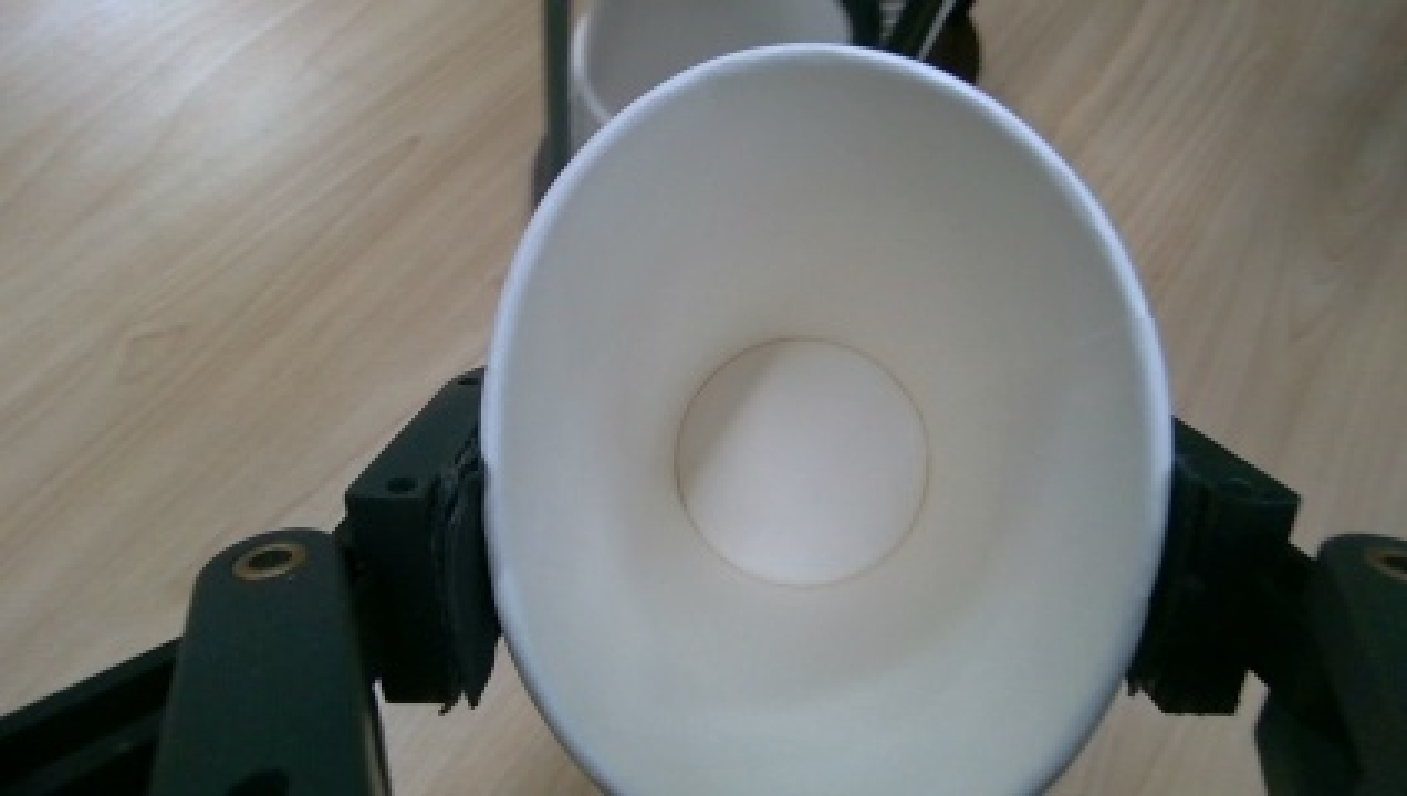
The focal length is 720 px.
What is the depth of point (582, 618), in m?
0.083
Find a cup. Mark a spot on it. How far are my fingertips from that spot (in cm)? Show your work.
Where the fingertips would meet: at (765, 445), depth: about 11.4 cm
Cup: at (824, 449), depth: about 13.9 cm
Ahead = object depth - fingertip depth = 13.9 - 11.4 = 2.5 cm
Right of the fingertips: about 1.4 cm
Down from the fingertips: about 0.2 cm
Distance = sqrt(ahead^2 + right^2 + down^2) = sqrt(2.5^2 + 1.4^2 + 0.2^2) = 2.9 cm
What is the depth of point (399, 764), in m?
0.170
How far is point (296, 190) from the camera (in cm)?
22.5
